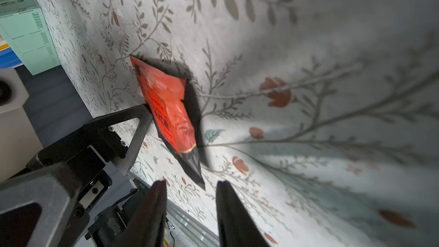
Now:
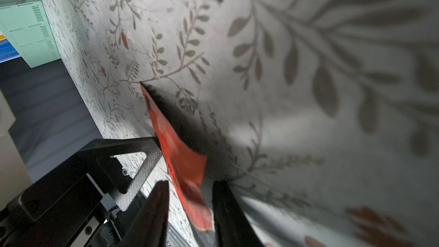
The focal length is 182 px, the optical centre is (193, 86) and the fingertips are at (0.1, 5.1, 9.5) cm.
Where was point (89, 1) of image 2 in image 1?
out of view
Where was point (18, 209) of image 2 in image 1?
[36, 165]
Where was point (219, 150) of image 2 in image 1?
[190, 86]
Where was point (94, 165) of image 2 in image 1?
[96, 137]
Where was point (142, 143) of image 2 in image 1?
[135, 109]
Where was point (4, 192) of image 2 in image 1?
[22, 157]
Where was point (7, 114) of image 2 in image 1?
[22, 91]
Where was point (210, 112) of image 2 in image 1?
[179, 54]
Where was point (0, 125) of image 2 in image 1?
[17, 100]
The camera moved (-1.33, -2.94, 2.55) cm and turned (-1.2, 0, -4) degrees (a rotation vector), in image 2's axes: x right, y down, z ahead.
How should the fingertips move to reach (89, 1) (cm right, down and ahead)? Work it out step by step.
In image 1: out of view, so can't triangulate
Estimated depth ≈ 13.7 cm
Right of the camera ≈ -7.7 cm
Down from the camera ≈ -6.0 cm
Offset = (right, down, depth) − fingertips = (-7.7, -6.0, 13.7) − (0.1, 5.1, 9.5) = (-7.8, -11.1, 4.2) cm
Would closing now pinch that exact spot? no
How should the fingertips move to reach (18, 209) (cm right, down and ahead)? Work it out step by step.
In image 1: (36, 165)
Lens distortion: small
With the camera's turn undone = (36, 165) rotated by (1.2, 0, 4) degrees = (32, 150)
Disparity in y = 150 − 209 = -59 px
Pixels from centre = 150 − 86 = 64 px
Depth = (focal length × move down − pixels from centre × move ahead) ÷ disparity = (182 × (-2.94) − 64 × 2.55) ÷ (-59) = (-535.08 − 163.2) ÷ (-59) = -698.28 ÷ (-59) = 11.8 cm
Right of the camera ≈ -11.3 cm
Down from the camera ≈ 7.5 cm
Offset = (right, down, depth) − fingertips = (-11.3, 7.5, 11.8) − (0.1, 5.1, 9.5) = (-11.4, 2.4, 2.3) cm
Would closing now pinch that exact spot? no
